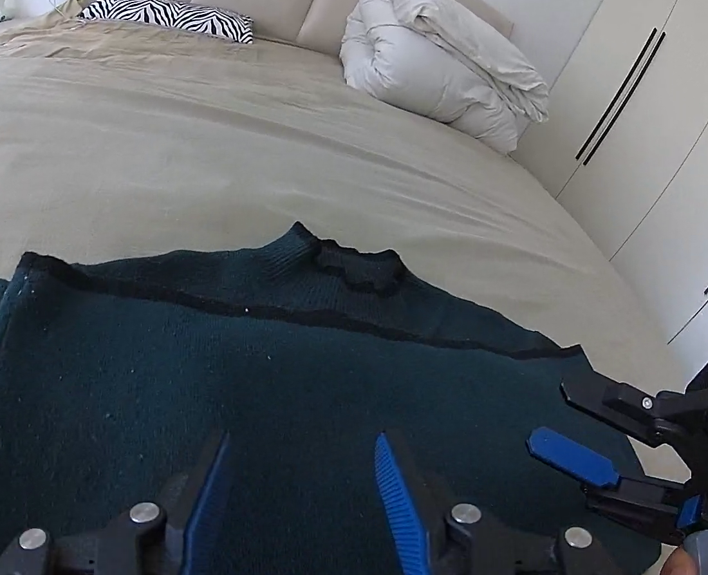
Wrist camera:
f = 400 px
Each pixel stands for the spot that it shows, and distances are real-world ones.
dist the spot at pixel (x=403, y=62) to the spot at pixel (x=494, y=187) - 50.9 centimetres
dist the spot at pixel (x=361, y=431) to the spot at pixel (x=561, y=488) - 15.9 centimetres
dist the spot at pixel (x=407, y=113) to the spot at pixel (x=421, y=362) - 101.3 centimetres
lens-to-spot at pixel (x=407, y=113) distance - 109.0 centimetres
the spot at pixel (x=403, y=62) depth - 104.2 centimetres
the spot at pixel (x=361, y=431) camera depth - 19.5 centimetres
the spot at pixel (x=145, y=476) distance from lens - 13.0 centimetres
